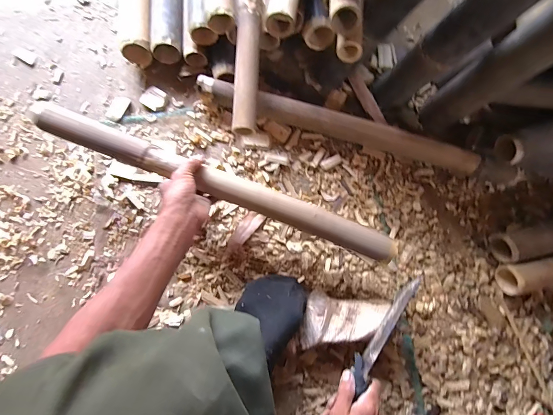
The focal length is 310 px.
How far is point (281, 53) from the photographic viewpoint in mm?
722

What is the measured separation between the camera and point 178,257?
1.458 ft

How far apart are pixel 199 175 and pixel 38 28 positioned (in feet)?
2.014

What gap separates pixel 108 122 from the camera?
680mm

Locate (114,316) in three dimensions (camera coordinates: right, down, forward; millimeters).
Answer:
(-193, 130, 376)

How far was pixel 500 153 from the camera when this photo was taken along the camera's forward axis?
58.9 centimetres

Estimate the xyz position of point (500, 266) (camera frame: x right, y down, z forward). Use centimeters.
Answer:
(42.9, 11.3, 60.3)

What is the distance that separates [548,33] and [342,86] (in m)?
0.349

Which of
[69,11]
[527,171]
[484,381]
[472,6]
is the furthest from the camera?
[69,11]

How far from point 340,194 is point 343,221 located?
12.9cm

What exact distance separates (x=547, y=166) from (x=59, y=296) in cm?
97.3

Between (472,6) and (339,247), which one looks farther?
(339,247)

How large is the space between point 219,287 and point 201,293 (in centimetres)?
3.7

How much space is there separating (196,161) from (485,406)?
2.170 feet

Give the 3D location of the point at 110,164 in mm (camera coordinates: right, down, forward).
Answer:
(-349, -90, 662)

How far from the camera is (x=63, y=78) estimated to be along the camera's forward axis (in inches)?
28.35

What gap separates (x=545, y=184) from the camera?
650 millimetres

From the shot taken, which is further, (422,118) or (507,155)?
(422,118)

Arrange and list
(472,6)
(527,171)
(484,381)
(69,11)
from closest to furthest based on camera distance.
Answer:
(472,6), (484,381), (527,171), (69,11)

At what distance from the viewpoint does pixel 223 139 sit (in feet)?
2.207

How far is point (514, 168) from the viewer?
59.7 centimetres

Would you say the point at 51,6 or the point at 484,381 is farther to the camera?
the point at 51,6

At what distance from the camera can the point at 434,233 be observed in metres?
0.631
